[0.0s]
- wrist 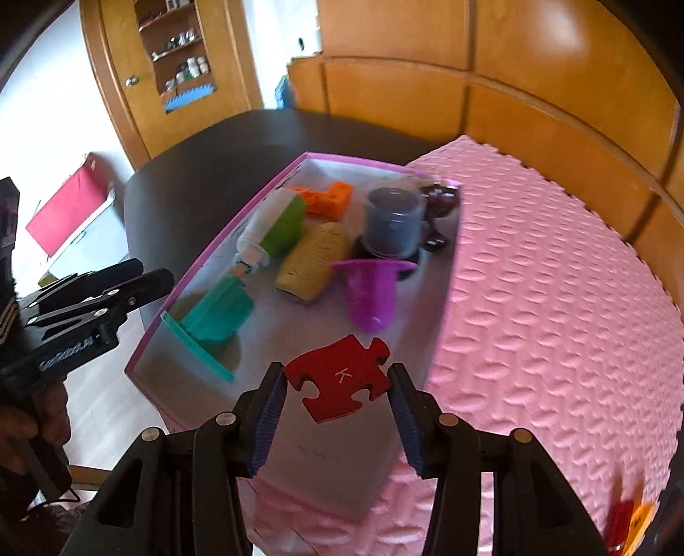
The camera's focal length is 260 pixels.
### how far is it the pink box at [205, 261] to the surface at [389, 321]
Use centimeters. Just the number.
15.5

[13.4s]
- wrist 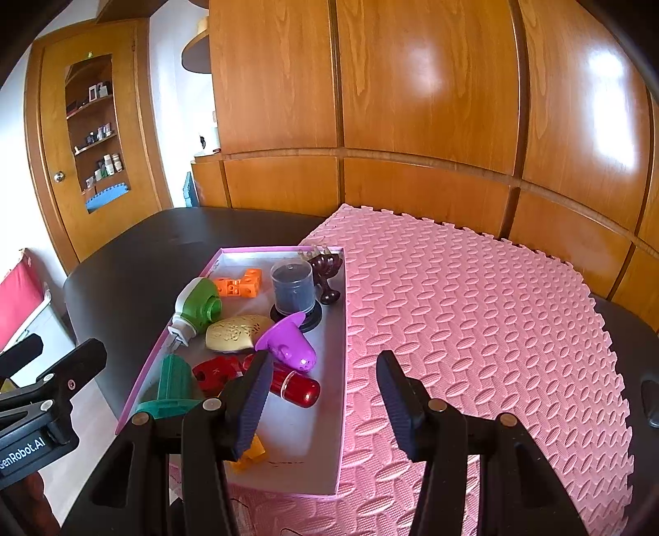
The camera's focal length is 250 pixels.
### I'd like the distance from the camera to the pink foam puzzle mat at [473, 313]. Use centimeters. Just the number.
27.9

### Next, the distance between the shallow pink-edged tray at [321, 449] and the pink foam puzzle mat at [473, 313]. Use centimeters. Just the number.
23.9

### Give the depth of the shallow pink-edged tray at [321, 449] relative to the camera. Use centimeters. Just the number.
16.7

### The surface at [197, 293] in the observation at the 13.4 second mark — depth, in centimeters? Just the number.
24.3

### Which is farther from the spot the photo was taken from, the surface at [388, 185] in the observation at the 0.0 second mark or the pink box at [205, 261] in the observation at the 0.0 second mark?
pink box at [205, 261] in the observation at the 0.0 second mark

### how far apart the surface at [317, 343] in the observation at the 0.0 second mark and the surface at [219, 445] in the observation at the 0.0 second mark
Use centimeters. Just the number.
11.9

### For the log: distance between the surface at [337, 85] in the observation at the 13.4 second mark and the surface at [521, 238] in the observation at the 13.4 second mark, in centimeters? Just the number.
50.1

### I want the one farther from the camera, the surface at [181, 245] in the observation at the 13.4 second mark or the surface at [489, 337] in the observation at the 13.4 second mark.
surface at [181, 245] in the observation at the 13.4 second mark

